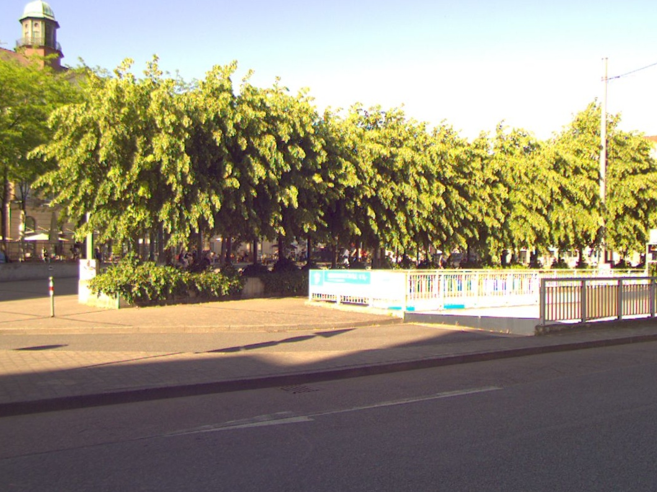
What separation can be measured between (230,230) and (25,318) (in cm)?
823

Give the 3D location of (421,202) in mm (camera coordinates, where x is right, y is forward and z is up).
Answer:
(3777, 25730, 1716)

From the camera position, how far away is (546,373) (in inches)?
327

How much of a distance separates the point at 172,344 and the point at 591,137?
87.1 ft

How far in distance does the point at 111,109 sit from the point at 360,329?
31.9 feet

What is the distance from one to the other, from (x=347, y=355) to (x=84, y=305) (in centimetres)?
993

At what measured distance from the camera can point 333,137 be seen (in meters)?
23.9

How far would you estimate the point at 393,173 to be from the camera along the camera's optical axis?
83.1 ft

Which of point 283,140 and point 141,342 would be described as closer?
point 141,342

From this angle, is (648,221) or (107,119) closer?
(107,119)

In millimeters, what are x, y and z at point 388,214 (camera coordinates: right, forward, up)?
(2467, 25928, 1289)

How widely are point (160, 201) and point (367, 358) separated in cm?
1024

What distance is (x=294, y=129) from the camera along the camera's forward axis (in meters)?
22.5

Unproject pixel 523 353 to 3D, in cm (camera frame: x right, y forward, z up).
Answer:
(312, 1015, -167)

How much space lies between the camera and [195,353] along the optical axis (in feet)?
28.2

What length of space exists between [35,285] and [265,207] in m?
9.37

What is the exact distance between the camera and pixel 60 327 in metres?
12.4

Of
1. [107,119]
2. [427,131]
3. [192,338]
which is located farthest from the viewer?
[427,131]

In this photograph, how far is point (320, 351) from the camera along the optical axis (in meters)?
9.31

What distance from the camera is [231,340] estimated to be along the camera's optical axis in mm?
10727

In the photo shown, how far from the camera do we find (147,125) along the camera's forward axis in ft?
56.6

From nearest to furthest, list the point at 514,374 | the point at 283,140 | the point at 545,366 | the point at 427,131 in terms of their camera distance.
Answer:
1. the point at 514,374
2. the point at 545,366
3. the point at 283,140
4. the point at 427,131

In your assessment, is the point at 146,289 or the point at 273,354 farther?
the point at 146,289
